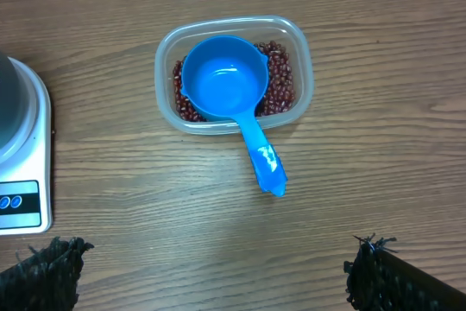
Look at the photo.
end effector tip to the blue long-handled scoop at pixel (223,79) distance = 0.263 m
